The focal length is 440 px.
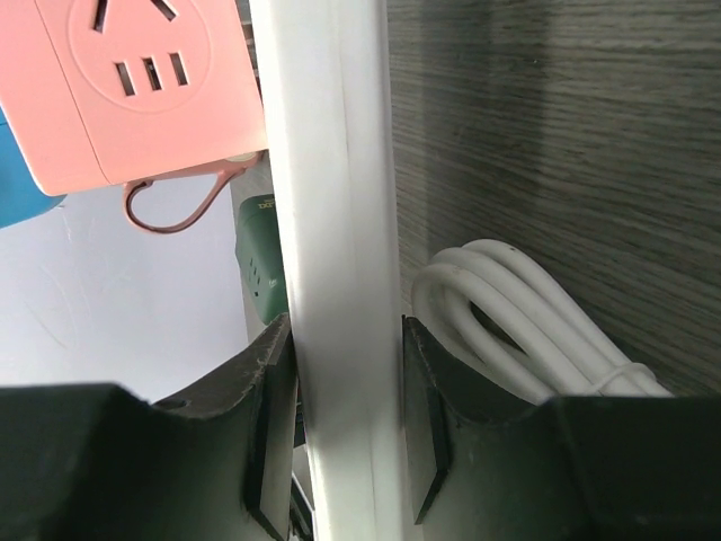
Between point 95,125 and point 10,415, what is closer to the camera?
point 10,415

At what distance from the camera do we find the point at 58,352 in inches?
21.34

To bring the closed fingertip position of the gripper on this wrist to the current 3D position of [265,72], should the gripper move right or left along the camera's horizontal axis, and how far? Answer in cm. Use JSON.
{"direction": "left", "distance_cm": 2.0}

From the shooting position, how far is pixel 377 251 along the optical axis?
0.373ft

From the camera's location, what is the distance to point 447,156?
17.1cm

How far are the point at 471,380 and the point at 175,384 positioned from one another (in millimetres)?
656

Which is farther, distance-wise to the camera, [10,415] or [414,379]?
[414,379]

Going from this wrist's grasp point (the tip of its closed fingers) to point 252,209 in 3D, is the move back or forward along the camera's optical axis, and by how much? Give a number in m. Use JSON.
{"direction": "forward", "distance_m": 0.091}

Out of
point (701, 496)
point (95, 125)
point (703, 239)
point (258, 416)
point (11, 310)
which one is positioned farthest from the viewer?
point (11, 310)

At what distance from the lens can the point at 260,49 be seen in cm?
10.4

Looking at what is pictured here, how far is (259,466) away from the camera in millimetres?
79

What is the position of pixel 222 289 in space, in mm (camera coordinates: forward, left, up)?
(616, 195, -27)

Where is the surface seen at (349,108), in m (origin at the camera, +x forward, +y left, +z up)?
(0.106, 0.003, 0.039)

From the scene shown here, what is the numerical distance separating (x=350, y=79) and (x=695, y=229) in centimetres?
8.8

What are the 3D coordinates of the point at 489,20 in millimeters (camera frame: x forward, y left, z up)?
(140, -41, 80)

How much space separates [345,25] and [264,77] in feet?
0.074

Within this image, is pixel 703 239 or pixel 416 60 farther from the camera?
pixel 416 60

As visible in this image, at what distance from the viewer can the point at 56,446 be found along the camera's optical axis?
1.28 inches

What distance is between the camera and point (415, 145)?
18.8 cm

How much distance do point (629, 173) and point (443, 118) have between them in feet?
0.247

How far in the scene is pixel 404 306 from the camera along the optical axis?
22.2cm

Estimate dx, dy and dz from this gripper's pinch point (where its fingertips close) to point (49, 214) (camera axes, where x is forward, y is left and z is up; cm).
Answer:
(32.4, 33.7, 7.8)

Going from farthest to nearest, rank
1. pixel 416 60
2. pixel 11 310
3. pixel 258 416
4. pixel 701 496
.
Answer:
1. pixel 11 310
2. pixel 416 60
3. pixel 258 416
4. pixel 701 496

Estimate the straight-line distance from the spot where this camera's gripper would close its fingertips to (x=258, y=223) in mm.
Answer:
110

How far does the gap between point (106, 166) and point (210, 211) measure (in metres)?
0.433

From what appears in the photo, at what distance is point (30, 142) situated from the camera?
0.437 ft

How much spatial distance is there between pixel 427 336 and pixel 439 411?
4.2 cm
